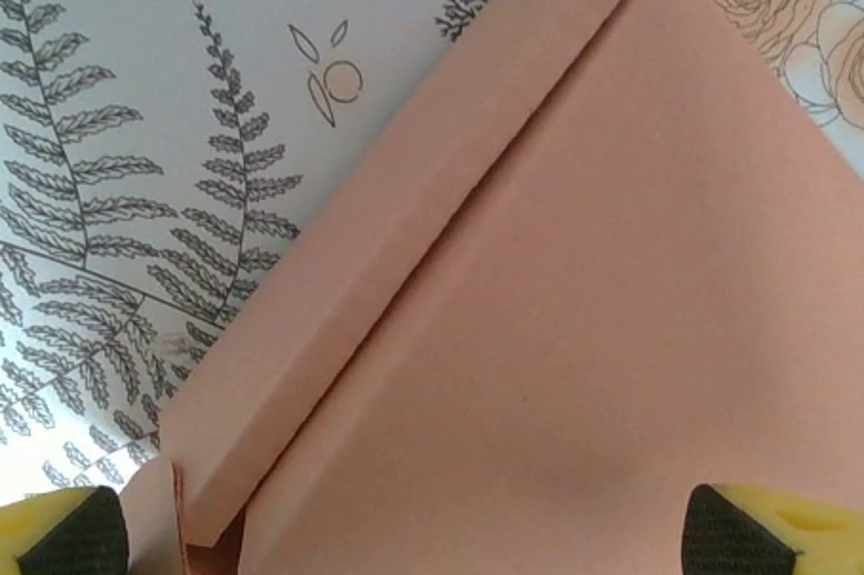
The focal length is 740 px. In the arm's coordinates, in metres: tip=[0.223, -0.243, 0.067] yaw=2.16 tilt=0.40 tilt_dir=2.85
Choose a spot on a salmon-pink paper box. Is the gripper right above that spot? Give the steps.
Salmon-pink paper box: at (604, 286)
Going straight down, the gripper lands at: (407, 521)
Gap right in the picture ≈ 0.029 m
Gap up in the picture ≈ 0.027 m
Picture right, in the arm's axes = (cos(yaw), sin(yaw)) = (cos(2.16), sin(2.16)) = (-0.556, 0.831)
Picture up, in the arm's axes = (-sin(yaw), cos(yaw)) = (-0.831, -0.556)
Move = gap right · picture right + gap up · picture up = 0.029 · (-0.556, 0.831) + 0.027 · (-0.831, -0.556) = (-0.039, 0.009) m
Goal = tip + move = (0.223, -0.243) + (-0.039, 0.009) = (0.184, -0.234) m
Distance to move = √((-0.039)² + 0.009²) = 0.040 m
Lined up (within 0.02 m)? 0.040 ≥ 0.02, so no
